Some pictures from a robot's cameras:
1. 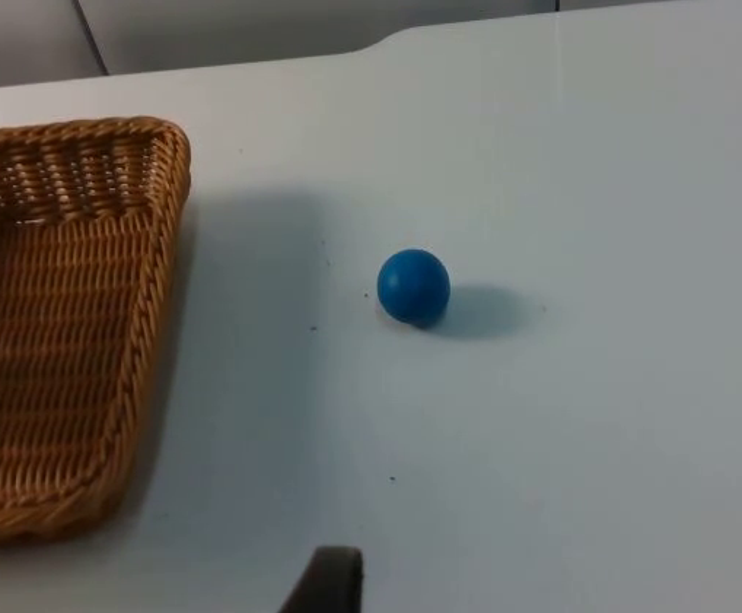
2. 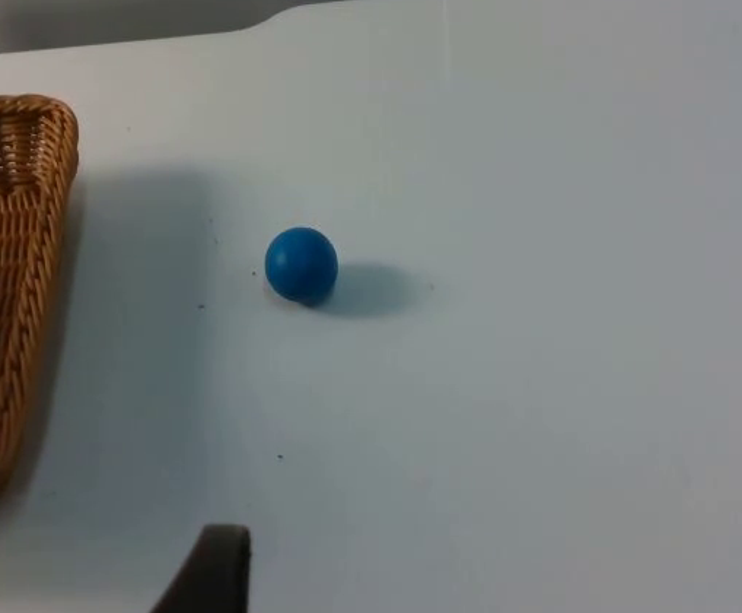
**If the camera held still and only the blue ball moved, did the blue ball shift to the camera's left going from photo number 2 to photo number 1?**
No

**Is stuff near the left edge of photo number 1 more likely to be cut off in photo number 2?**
Yes

